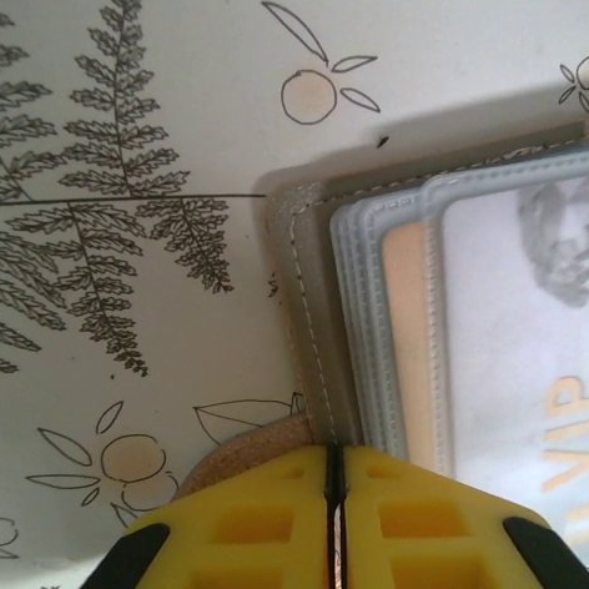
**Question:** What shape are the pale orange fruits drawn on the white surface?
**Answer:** Roughly round

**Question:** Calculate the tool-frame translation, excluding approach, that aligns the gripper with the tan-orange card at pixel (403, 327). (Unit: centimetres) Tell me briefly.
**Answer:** Jog 1.1 cm right and 3.2 cm up.

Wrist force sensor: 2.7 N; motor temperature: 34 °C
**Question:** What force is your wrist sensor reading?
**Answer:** 2.7 N

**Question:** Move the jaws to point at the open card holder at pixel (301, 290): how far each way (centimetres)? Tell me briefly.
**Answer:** Shift 0.6 cm left and 3.7 cm up.

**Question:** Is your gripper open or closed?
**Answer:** Closed, or very nearly closed

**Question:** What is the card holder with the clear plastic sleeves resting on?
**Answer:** It is resting on a white surface printed with ferns and fruit.

